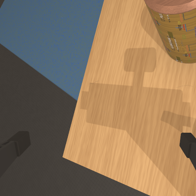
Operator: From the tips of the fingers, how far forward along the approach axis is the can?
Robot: 5.5 cm.
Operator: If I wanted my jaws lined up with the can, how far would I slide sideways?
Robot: 7.4 cm right.
